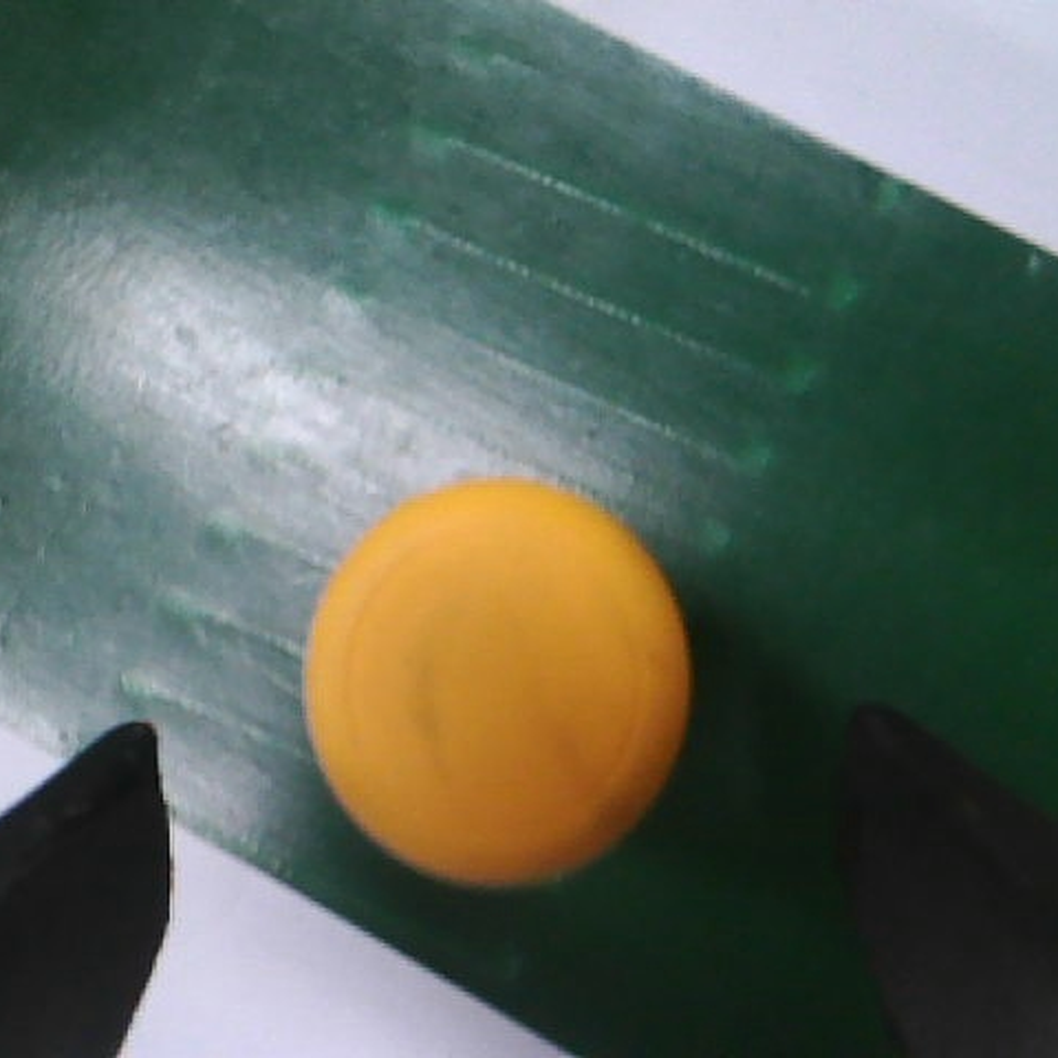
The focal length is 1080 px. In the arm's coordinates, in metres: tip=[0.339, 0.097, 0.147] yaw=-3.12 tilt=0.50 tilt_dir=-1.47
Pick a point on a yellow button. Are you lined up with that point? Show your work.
Yellow button: pixel (497, 673)
Going straight down, the gripper lands at: (525, 801)
Offset right in the image ≈ -0.003 m
Offset up in the image ≈ 0.014 m
Image right, in the arm's axes = (cos(yaw), sin(yaw)) = (cos(-3.12), sin(-3.12)) = (-1.000, -0.022)
Image up, in the arm's axes = (-sin(yaw), cos(yaw)) = (0.022, -1.000)
Move = offset right · image right + offset up · image up = -0.003 · (-1.000, -0.022) + 0.014 · (0.022, -1.000) = (0.003, -0.014) m
Target = tip + move = (0.339, 0.097) + (0.003, -0.014) = (0.342, 0.083) m
Distance to move = √(0.003² + (-0.014)²) = 0.014 m
Lined up (within 0.02 m)? 0.014 < 0.02, so yes
